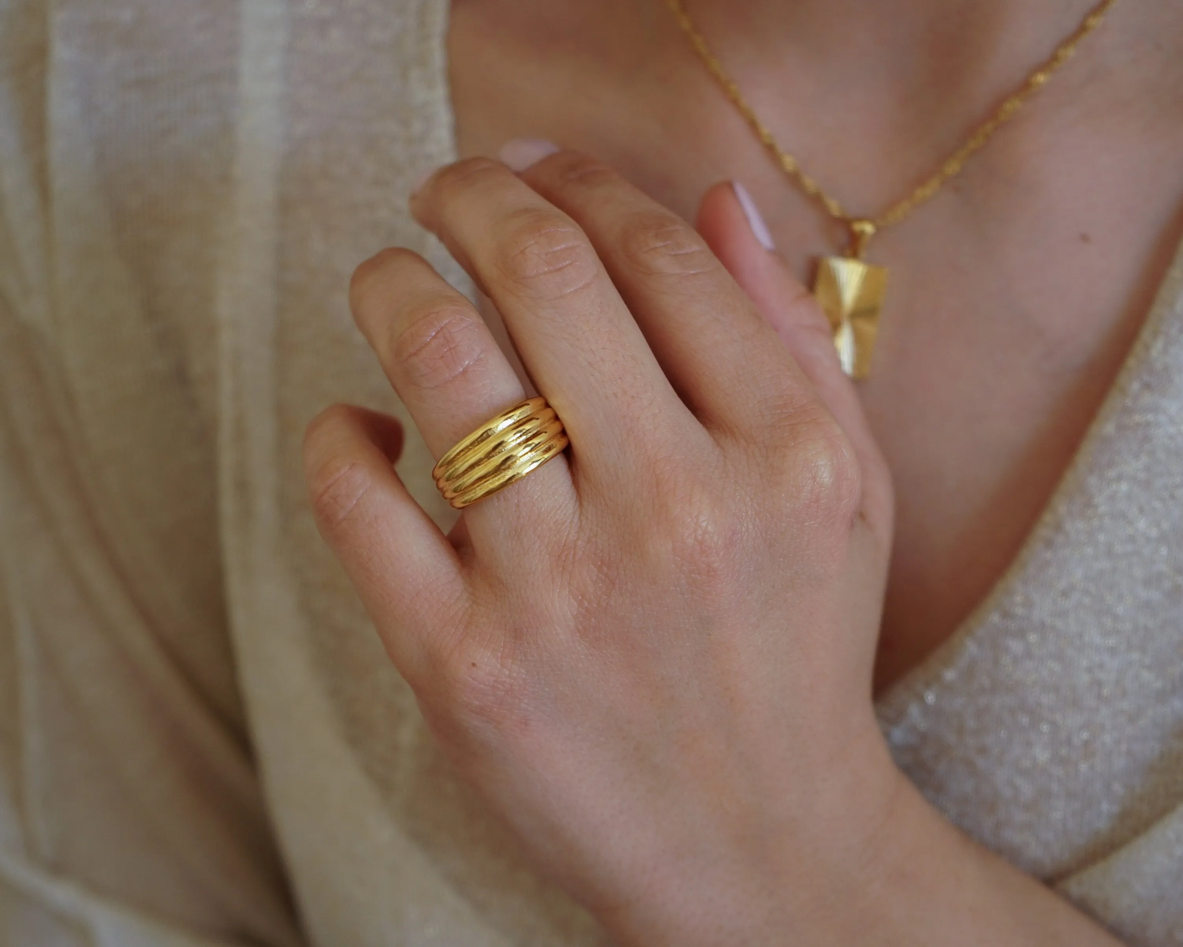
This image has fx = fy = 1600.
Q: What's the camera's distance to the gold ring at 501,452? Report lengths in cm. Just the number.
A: 23.0
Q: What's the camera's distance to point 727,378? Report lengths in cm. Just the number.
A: 24.0
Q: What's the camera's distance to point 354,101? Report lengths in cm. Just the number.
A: 30.6
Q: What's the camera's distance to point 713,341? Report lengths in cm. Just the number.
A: 24.0
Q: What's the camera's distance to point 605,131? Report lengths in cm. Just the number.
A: 30.0
